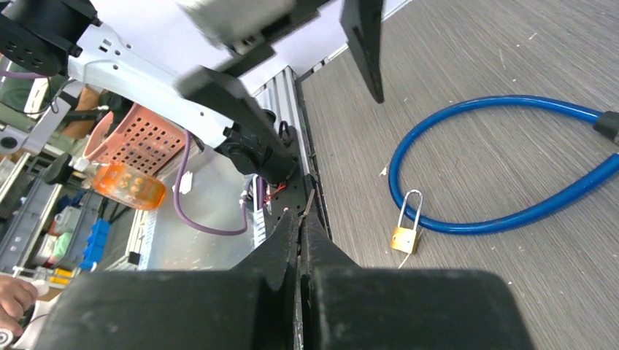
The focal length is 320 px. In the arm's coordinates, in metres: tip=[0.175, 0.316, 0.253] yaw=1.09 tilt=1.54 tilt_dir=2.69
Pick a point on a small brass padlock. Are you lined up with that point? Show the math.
Small brass padlock: at (405, 237)
Where the gripper would land if lowered straight down: (445, 319)
Error right in the picture: about -0.018 m
Error up in the picture: about 0.088 m
Picture right, in the arm's axes = (cos(yaw), sin(yaw)) = (cos(1.09), sin(1.09)) = (0.462, 0.887)
Picture up, in the arm's axes = (-sin(yaw), cos(yaw)) = (-0.887, 0.462)
Move = error right * picture right + error up * picture up = -0.018 * (0.462, 0.887) + 0.088 * (-0.887, 0.462) = (-0.086, 0.025) m
Goal = tip + move = (0.175, 0.316) + (-0.086, 0.025) = (0.089, 0.341) m
Distance to move = sqrt((-0.086)^2 + 0.025^2) = 0.090 m
Lined up (within 0.02 m)? 0.090 >= 0.02, so no
